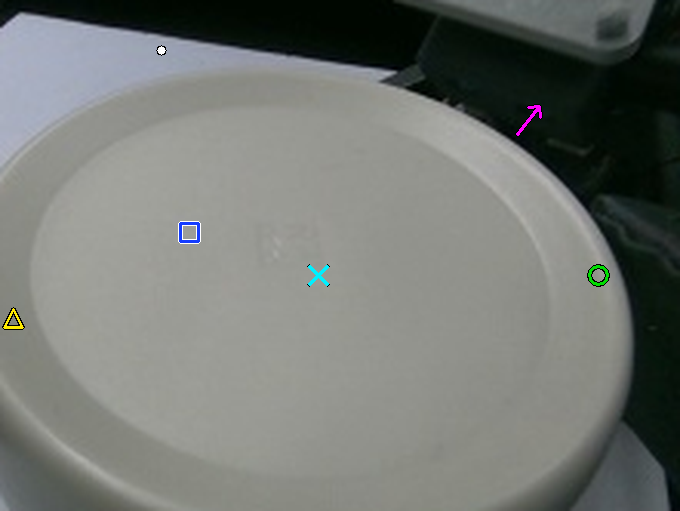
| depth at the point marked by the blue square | 8.2 centimetres |
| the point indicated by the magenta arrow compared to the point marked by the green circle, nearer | the point marked by the green circle |
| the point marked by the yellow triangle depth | 6.9 centimetres |
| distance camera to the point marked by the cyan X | 8.1 centimetres |
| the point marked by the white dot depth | 53.8 centimetres |
